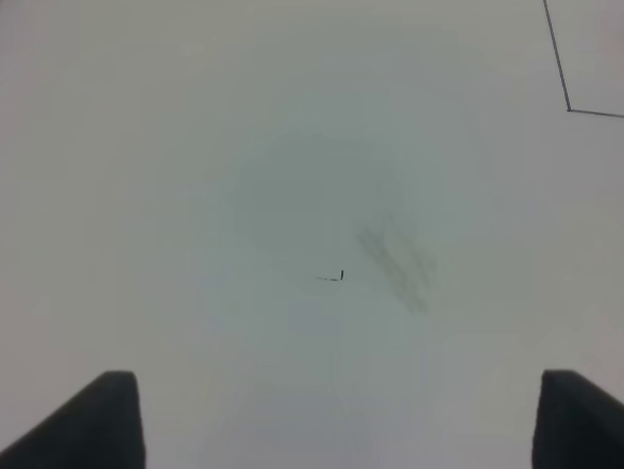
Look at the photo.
If you stretched a string from the point at (224, 2) straight to the point at (26, 140), how long would it be?
23.1 cm.
the point at (320, 223) further from lens than the point at (17, 66)
No.
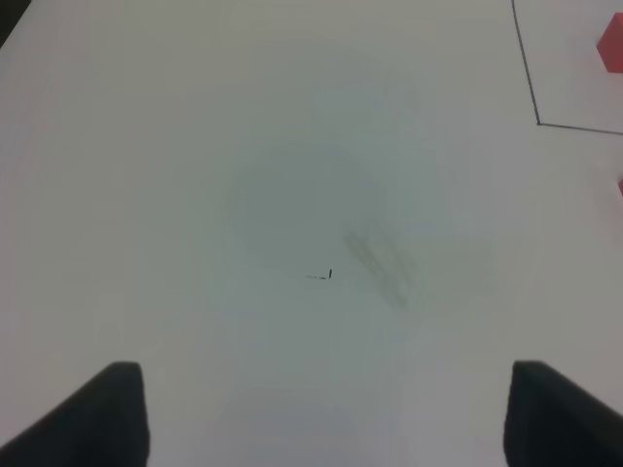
If you stretched a string from the point at (621, 53) straight to the point at (262, 410), how long would it be?
50.3 cm.
the point at (621, 53) further from lens than the point at (292, 233)
Yes.
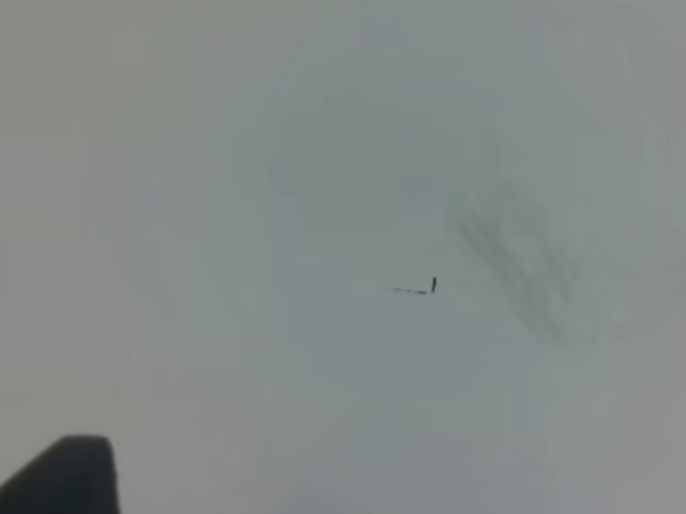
If you stretched a string from the point at (152, 143) straight to the point at (139, 388), how long would it be?
12.4 cm.
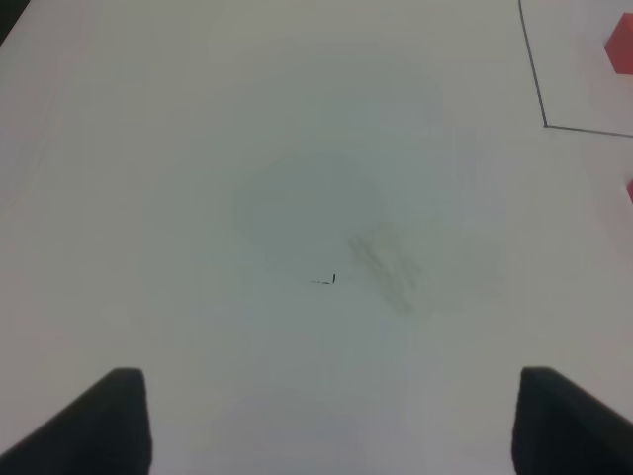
If you stretched a string from the point at (209, 407) straight to the point at (592, 53), how long would it be?
52.4 cm.
